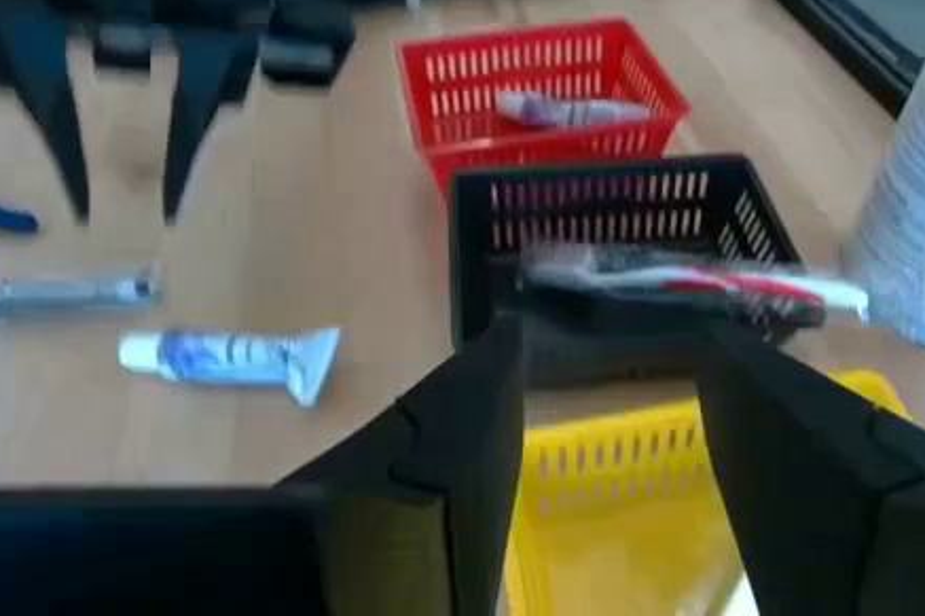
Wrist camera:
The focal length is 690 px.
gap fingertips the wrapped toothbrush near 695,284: 7.9 inches
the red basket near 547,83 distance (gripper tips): 14.7 inches
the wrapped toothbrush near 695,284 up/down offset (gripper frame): down: 2.9 inches
